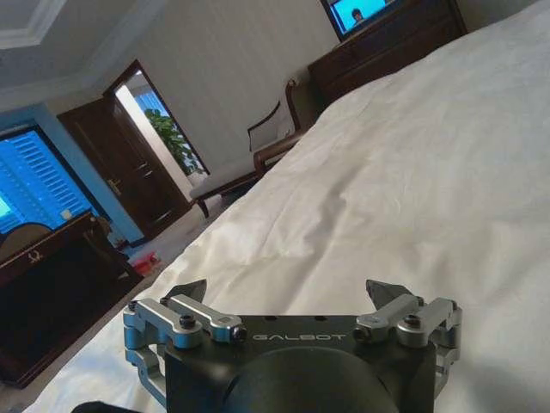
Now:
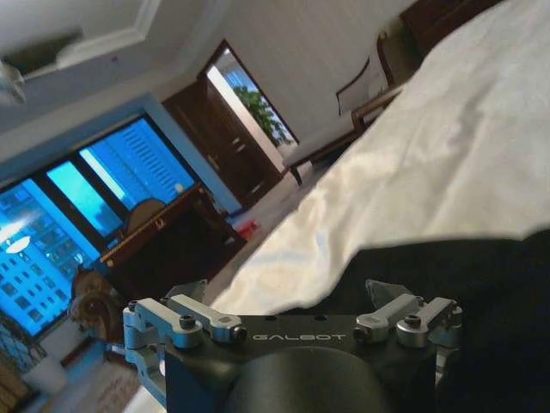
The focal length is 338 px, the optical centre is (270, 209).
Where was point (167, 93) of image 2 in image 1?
[65, 106]
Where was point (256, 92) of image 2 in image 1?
[168, 118]
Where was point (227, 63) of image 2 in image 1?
[139, 84]
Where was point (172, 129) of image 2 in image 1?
[68, 146]
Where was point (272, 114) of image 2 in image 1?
[184, 142]
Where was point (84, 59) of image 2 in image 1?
out of view
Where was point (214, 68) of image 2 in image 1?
[124, 87]
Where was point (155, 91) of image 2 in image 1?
[50, 103]
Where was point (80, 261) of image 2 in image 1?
out of view
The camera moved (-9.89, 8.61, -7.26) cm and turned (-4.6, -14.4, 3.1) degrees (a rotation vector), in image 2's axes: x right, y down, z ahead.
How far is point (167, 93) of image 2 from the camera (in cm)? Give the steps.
In image 1: (65, 106)
Lens distortion: small
With the camera's turn undone = (65, 106) rotated by (4.6, 14.4, -3.1) degrees = (159, 97)
Parallax in x = 159 - 167 = -8 px, too small to triangulate
Depth: about 482.5 cm
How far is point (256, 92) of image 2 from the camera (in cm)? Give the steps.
In image 1: (168, 118)
Lens distortion: small
With the camera's turn undone = (168, 118) rotated by (4.6, 14.4, -3.1) degrees = (249, 96)
Parallax in x = 249 - 256 = -7 px, too small to triangulate
Depth: about 492.0 cm
